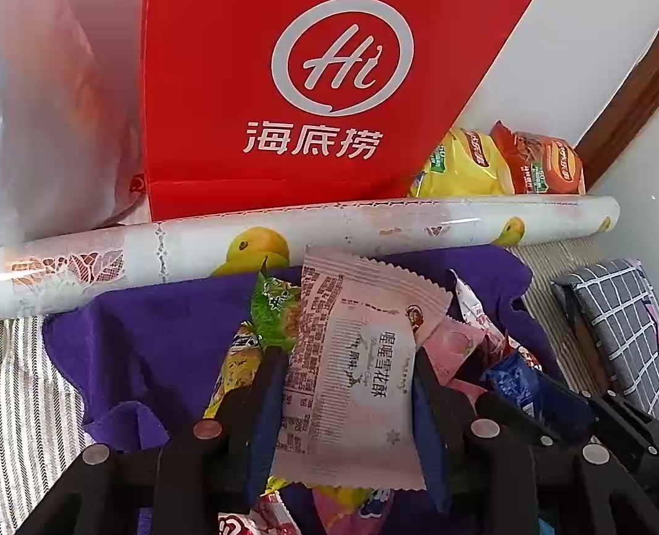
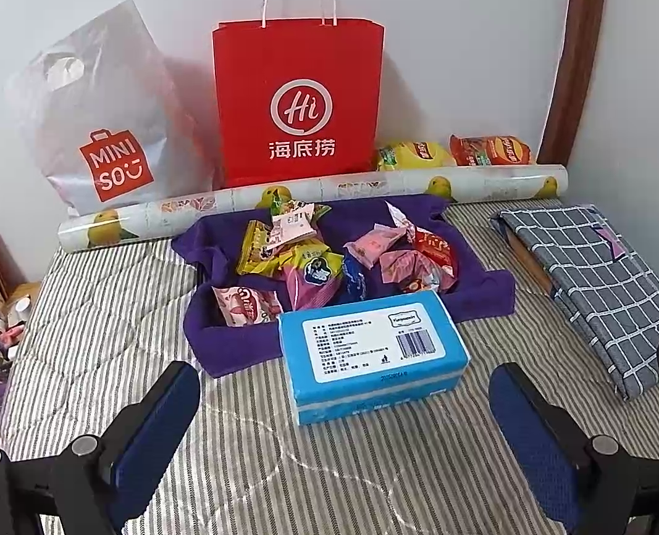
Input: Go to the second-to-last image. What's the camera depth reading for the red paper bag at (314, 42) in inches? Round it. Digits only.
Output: 7
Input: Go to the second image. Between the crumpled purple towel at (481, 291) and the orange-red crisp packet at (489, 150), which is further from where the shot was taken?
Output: orange-red crisp packet
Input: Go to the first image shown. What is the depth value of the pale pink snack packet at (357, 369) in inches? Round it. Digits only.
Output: 4
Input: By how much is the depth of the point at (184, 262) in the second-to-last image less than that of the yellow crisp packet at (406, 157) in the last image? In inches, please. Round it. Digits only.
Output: 16
